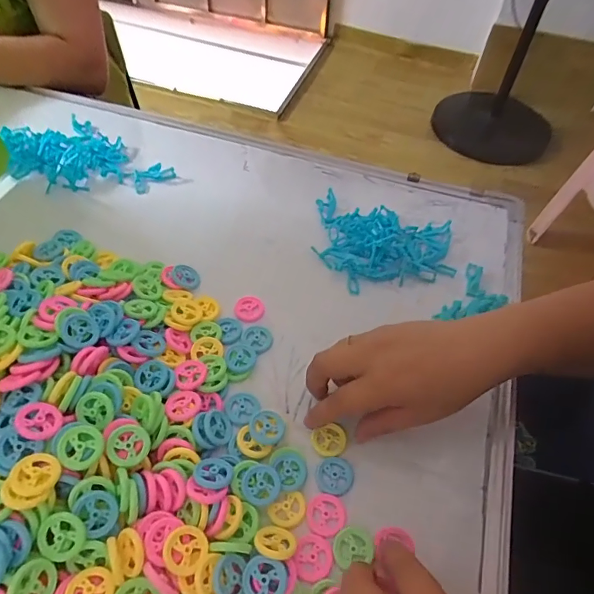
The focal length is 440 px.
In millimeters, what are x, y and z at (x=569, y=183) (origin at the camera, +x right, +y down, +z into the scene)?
(708, -294, 1168)

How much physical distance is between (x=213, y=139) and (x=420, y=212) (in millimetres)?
311

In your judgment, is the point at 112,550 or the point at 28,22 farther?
the point at 28,22

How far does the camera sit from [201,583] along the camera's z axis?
0.891 ft

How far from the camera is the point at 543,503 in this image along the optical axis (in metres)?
0.461

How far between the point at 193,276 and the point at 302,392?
17.6cm

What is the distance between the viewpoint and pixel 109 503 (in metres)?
0.293

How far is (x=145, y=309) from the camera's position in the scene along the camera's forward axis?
408 mm

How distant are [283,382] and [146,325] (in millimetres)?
136

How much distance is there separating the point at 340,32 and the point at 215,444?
2.095 metres

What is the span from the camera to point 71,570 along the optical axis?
0.281 m

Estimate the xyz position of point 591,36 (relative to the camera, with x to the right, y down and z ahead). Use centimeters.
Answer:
(102.0, -89.9, 158.8)

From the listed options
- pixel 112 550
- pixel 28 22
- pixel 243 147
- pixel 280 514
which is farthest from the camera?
pixel 28 22

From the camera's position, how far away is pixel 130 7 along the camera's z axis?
2272 millimetres

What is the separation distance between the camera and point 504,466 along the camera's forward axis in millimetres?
347

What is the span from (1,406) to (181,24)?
246.1 cm

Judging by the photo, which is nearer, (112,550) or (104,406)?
(112,550)

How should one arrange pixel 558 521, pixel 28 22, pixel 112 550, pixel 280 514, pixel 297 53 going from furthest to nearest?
pixel 297 53
pixel 28 22
pixel 558 521
pixel 280 514
pixel 112 550

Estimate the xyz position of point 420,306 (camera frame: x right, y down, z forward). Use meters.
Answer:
(0.130, 0.010, 0.463)

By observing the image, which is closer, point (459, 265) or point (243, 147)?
point (459, 265)

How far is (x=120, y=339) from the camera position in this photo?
37.2cm

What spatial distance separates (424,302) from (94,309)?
1.057 ft

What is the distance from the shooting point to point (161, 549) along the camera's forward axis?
0.928 ft
